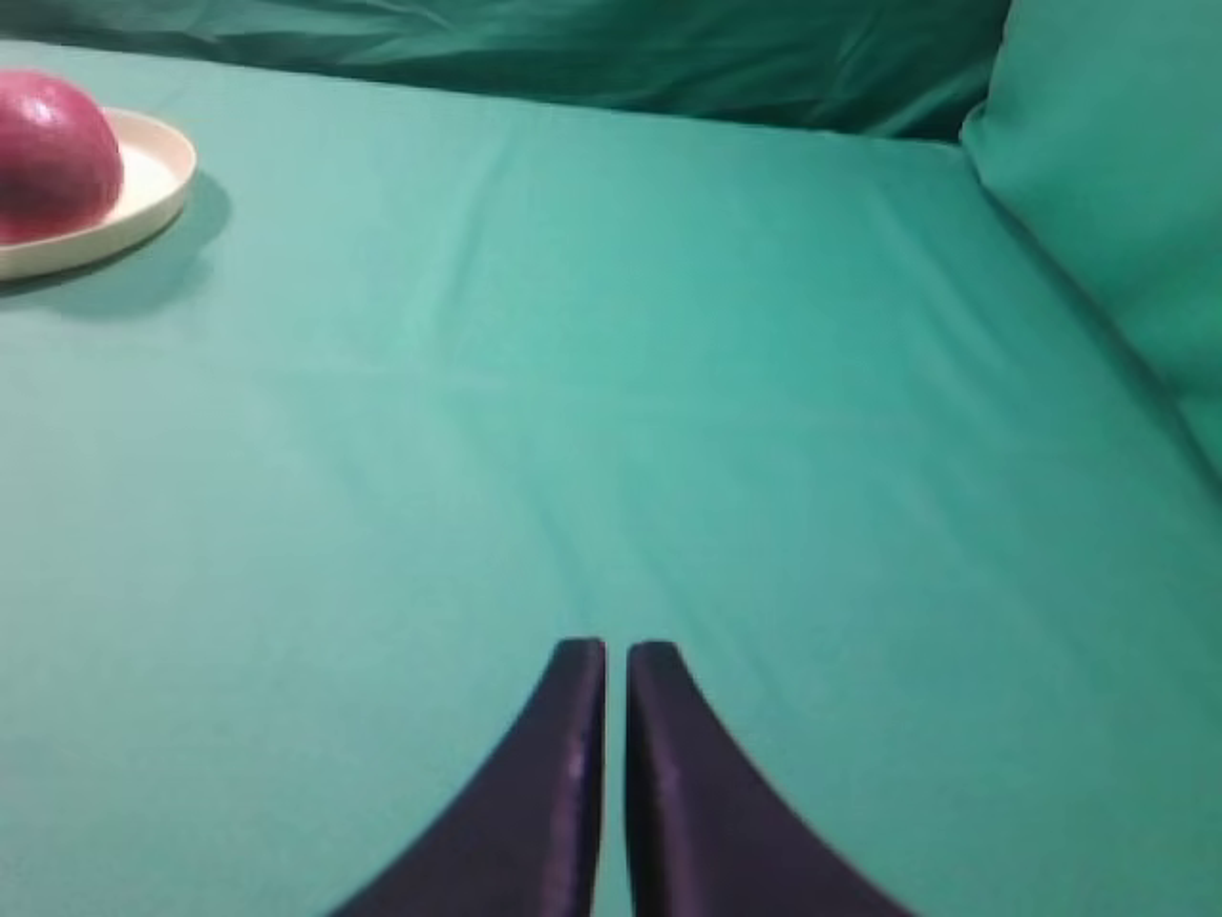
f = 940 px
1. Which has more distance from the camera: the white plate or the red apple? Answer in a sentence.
It's the white plate.
